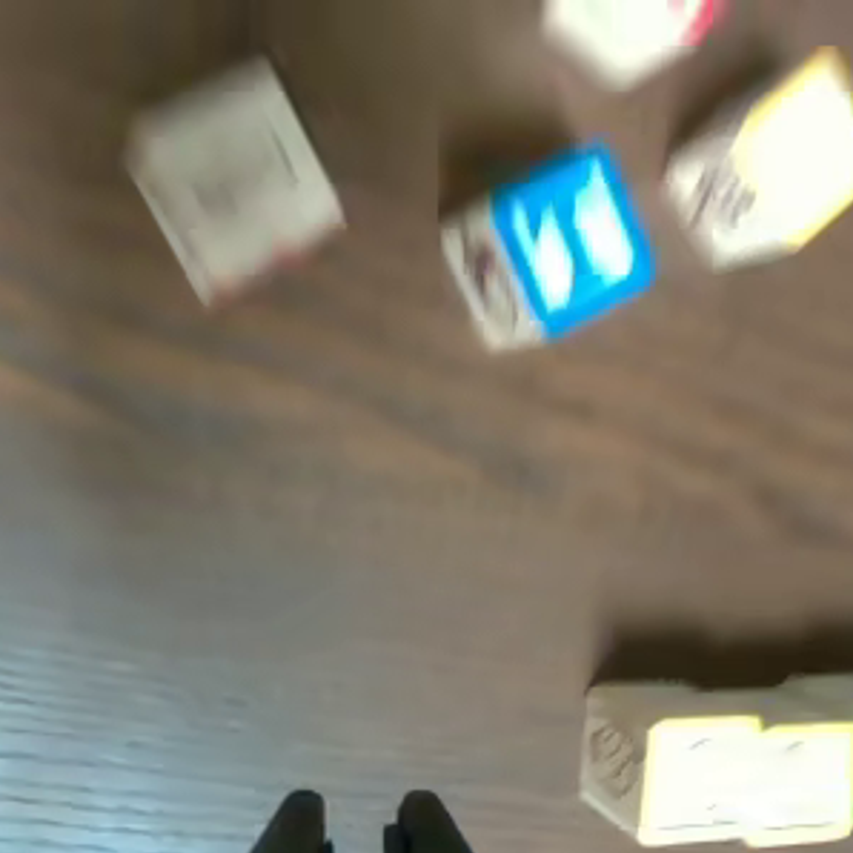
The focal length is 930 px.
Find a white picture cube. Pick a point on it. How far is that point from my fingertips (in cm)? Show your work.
Where the fingertips would meet: pixel (343, 845), depth ≈ 9.5 cm
White picture cube: pixel (227, 170), depth ≈ 17.7 cm
Forward = object depth − fingertip depth = 17.7 − 9.5 = 8.2 cm
Right of the fingertips ≈ -2.3 cm
Down from the fingertips ≈ -10.0 cm
Total distance = √(forward² + right² + down²) = √(8.2² + (-2.3)² + (-10.0)²) = 13.1 cm
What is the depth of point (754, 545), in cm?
25.2
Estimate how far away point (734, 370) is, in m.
0.246
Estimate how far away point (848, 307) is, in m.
0.253
